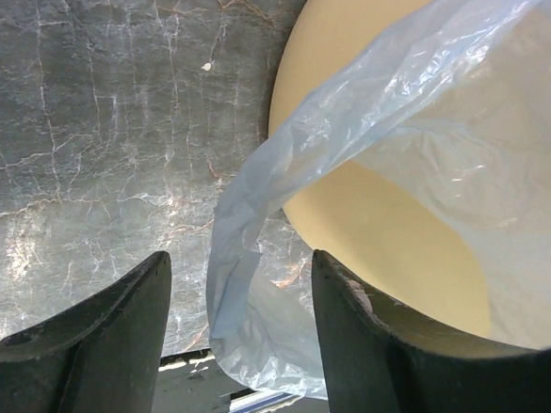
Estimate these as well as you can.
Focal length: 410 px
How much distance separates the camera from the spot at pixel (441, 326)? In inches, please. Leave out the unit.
3.3
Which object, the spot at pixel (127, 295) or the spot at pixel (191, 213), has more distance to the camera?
spot at pixel (191, 213)
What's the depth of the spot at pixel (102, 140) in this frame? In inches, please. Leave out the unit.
6.2
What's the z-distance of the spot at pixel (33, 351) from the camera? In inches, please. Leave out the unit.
2.4
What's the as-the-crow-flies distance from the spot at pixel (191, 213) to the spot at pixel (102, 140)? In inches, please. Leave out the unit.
2.4
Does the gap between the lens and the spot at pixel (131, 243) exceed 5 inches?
Yes
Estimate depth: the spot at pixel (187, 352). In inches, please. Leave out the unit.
9.7
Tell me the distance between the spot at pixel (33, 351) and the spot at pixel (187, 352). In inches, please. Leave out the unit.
7.8
